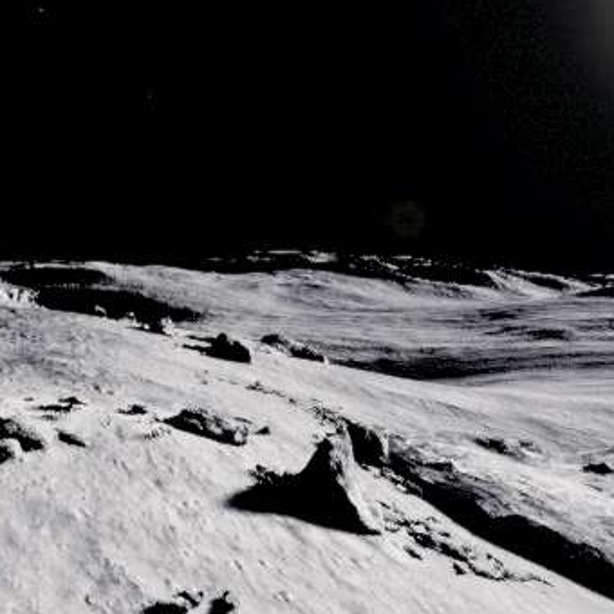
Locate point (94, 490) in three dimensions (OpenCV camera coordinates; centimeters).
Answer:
(-587, 511, 1597)

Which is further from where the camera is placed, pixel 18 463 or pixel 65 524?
pixel 18 463

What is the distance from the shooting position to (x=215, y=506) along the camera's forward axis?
17.5 metres

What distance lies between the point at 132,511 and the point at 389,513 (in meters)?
11.2

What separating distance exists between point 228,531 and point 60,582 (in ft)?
17.4

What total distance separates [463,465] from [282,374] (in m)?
30.6

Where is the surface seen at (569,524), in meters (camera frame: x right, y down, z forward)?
(12.70, 10.60, 28.22)

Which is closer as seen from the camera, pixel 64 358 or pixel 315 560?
pixel 315 560

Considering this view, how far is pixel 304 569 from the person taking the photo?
15514 millimetres

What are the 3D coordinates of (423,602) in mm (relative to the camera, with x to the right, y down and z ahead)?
(3239, 8274, 16250)

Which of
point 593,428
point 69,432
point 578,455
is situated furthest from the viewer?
point 593,428

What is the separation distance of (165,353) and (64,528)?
43116mm

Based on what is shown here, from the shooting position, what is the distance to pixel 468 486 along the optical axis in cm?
3103

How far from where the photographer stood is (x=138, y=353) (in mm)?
51507

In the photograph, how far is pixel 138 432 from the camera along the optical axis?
70.6 feet

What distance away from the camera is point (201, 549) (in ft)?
48.7

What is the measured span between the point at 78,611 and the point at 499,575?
15.4 meters

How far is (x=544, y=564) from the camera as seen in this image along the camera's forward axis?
25722 millimetres

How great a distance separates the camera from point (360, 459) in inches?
1340

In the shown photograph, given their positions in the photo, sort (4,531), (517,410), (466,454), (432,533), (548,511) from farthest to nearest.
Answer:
(517,410) > (466,454) > (548,511) > (432,533) > (4,531)

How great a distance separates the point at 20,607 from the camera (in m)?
10.8

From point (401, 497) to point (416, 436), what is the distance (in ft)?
62.3

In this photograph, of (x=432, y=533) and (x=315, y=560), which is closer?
(x=315, y=560)
